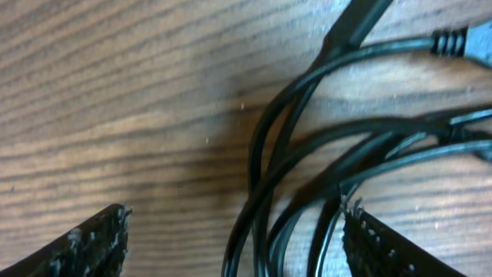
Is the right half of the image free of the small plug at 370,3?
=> no
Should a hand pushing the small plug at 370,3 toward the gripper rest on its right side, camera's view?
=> yes
